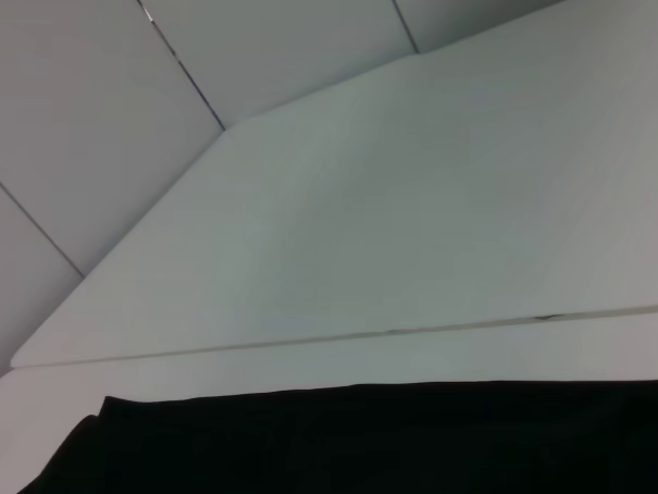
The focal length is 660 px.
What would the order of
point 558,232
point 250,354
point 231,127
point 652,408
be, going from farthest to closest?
1. point 231,127
2. point 250,354
3. point 558,232
4. point 652,408

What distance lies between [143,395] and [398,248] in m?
0.262

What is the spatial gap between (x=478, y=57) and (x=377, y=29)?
193 millimetres

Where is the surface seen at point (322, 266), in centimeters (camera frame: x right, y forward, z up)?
(-0.6, 61.1, -1.8)

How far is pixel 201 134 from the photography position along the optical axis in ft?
3.786

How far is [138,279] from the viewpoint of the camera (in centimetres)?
82.9

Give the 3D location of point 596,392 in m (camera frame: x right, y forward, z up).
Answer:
(0.140, 0.345, -0.076)

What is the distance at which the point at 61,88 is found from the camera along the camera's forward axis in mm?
962

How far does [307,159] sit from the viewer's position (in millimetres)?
857

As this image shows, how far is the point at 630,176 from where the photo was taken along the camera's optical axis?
47.8 cm

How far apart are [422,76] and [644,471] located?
66.7 centimetres

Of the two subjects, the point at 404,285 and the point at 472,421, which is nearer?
the point at 472,421

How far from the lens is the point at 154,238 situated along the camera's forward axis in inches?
36.15

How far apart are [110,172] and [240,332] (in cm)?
52.8

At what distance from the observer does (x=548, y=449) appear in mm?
331

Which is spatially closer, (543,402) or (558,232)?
(543,402)

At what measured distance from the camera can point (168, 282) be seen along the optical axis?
773mm
